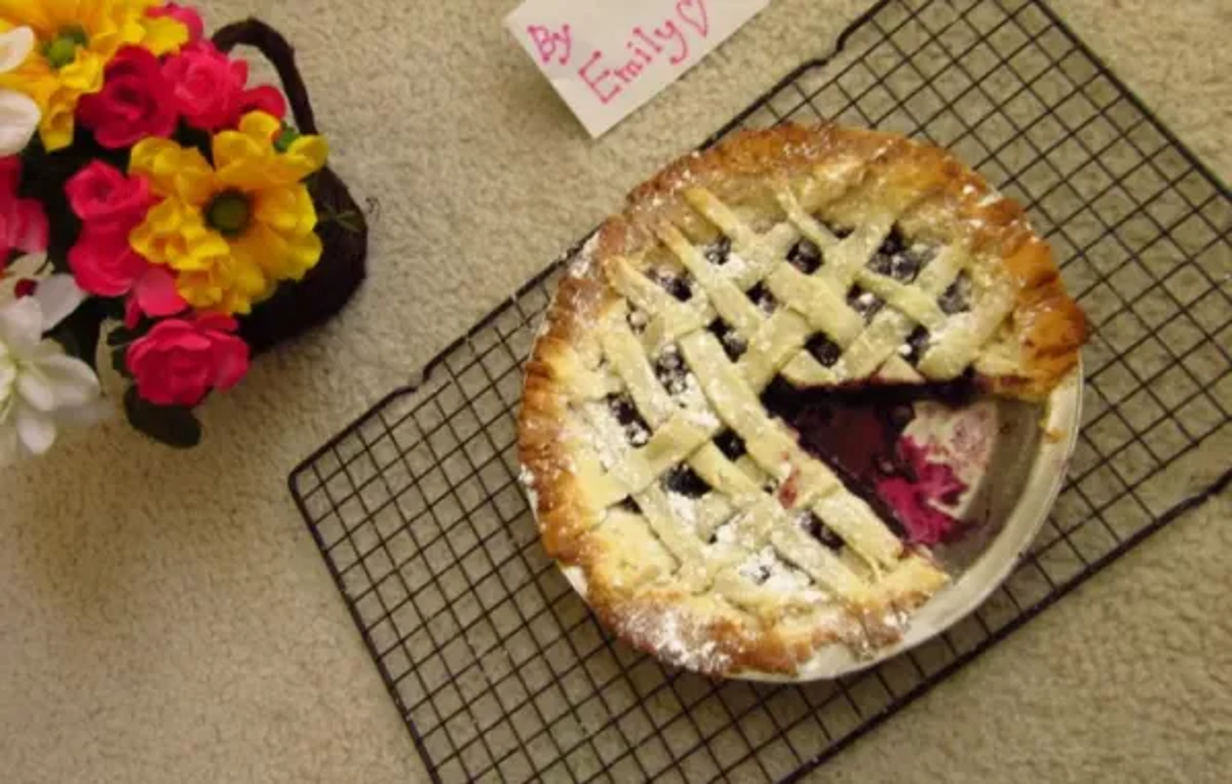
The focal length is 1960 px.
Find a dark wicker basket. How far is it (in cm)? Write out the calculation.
Position in the image: (325, 196)
Endpoints: (272, 27), (321, 323)
Size in the image = sqrt((321 - 272)^2 + (323 - 27)^2) = 300 px
Physical size: about 13.5 cm
Depth = focal length * physical size / size in the image = 1960 * 13.5 / 300 = 88.2 cm
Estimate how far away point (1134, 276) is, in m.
0.814
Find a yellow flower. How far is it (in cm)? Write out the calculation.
Position in the image: (231, 214)
Endpoints: (173, 269), (317, 136)
Size in the image = sqrt((317 - 173)^2 + (269 - 136)^2) = 196 px
Physical size: about 7.7 cm
Depth = focal length * physical size / size in the image = 1960 * 7.7 / 196 = 77.0 cm
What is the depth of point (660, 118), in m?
0.904
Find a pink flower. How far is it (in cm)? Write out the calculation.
Position in the image: (113, 247)
Endpoints: (87, 167), (146, 315)
Size in the image = sqrt((146 - 87)^2 + (315 - 167)^2) = 159 px
Physical size: about 6.1 cm
Depth = focal length * physical size / size in the image = 1960 * 6.1 / 159 = 75.2 cm
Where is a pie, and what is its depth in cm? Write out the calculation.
Position in the image: (752, 372)
Endpoints: (600, 618), (949, 154)
Size in the image = sqrt((949 - 600)^2 + (618 - 154)^2) = 581 px
Physical size: about 23.6 cm
Depth = focal length * physical size / size in the image = 1960 * 23.6 / 581 = 79.6 cm
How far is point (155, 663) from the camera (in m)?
0.911
